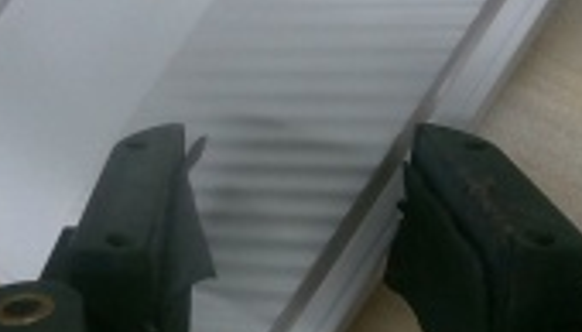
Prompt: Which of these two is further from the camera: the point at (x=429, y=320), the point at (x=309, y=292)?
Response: the point at (x=309, y=292)

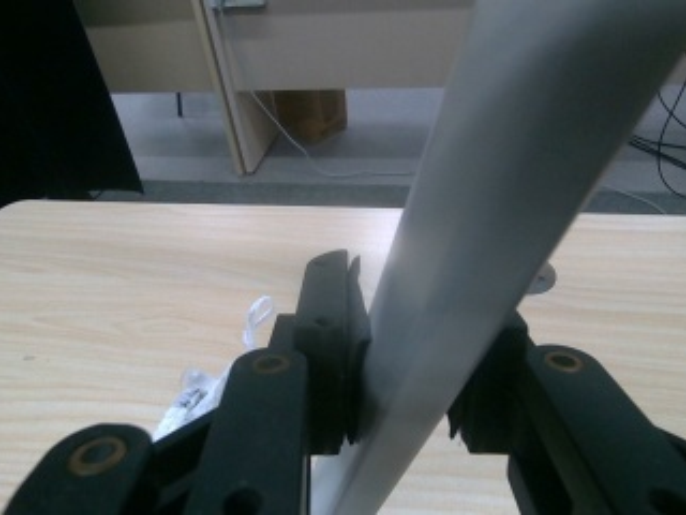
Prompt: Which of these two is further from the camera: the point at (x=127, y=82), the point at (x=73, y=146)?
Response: the point at (x=127, y=82)

